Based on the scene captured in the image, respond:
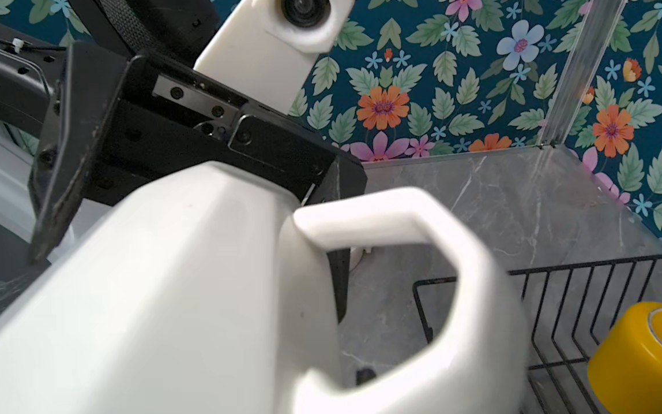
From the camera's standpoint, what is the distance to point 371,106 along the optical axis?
2.406 feet

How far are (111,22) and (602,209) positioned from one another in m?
0.74

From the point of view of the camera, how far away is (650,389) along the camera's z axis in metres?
0.37

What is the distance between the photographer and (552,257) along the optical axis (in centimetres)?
58.7

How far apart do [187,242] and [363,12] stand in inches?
24.59

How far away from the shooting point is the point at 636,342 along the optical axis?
0.37 metres

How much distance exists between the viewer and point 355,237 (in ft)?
0.32

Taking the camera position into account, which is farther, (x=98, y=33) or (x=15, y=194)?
(x=15, y=194)

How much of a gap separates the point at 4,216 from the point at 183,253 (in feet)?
1.26

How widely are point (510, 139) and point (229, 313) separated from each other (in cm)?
88.8

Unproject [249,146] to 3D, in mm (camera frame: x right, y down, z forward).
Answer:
(-39, -28, 188)

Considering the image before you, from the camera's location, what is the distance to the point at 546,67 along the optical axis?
734 mm

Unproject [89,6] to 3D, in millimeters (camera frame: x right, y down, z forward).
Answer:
(-142, -111, 220)

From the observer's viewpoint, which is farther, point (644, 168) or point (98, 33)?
point (644, 168)

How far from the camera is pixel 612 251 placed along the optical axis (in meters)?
0.59

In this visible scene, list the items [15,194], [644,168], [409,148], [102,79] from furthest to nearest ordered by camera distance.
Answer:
[409,148], [644,168], [15,194], [102,79]

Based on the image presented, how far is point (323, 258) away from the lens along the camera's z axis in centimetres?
10.8

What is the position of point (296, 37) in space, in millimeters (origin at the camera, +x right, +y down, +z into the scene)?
(-14, -68, 159)

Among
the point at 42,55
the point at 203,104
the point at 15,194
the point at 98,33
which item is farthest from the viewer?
the point at 15,194

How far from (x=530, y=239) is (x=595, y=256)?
0.302 feet

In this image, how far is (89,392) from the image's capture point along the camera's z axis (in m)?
0.05

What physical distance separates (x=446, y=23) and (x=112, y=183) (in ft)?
2.06

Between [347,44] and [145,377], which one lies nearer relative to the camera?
[145,377]
